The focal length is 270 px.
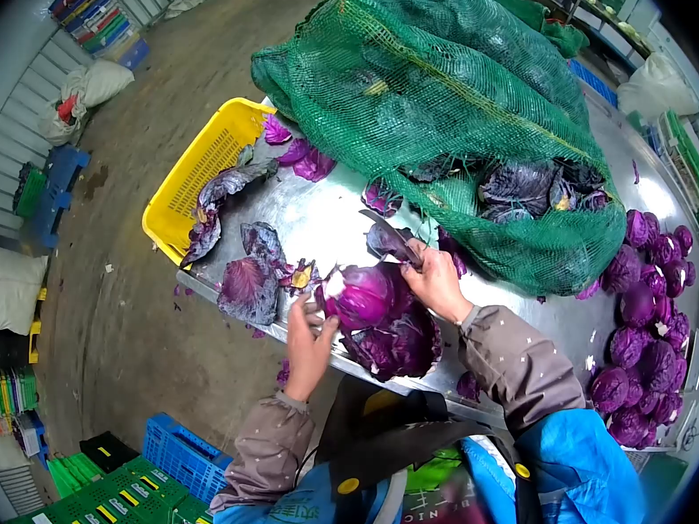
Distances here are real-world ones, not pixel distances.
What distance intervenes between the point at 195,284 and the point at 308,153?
33.7 centimetres

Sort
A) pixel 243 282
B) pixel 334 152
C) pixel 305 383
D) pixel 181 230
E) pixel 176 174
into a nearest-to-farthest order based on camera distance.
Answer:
pixel 305 383 < pixel 334 152 < pixel 243 282 < pixel 176 174 < pixel 181 230

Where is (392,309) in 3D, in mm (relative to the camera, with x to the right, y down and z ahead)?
(66, 72, 407)

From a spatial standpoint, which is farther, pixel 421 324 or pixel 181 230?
pixel 181 230

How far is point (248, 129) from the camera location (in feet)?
3.338

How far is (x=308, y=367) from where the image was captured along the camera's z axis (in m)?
0.338

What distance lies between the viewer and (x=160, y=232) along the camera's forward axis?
0.786 metres

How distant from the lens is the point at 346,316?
1.239 feet

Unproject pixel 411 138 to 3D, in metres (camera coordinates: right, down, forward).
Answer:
(0.105, -0.204, 0.411)

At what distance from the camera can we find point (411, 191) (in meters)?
0.409

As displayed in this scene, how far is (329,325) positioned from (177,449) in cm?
146.0

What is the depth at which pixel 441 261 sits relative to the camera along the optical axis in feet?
1.089

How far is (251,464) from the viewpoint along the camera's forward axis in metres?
0.255

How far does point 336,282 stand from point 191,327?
1.240m

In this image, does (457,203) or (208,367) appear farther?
(208,367)

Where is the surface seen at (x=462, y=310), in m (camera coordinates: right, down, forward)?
(0.142, 0.060, 0.317)

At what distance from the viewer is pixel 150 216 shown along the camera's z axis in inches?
29.94

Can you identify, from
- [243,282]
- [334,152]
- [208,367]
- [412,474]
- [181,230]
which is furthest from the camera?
[208,367]

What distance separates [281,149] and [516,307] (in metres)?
0.581

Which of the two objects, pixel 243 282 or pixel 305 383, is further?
pixel 243 282

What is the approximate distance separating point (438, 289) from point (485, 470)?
0.223 meters

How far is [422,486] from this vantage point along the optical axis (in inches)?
7.28

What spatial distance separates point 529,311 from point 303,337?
1.437 ft
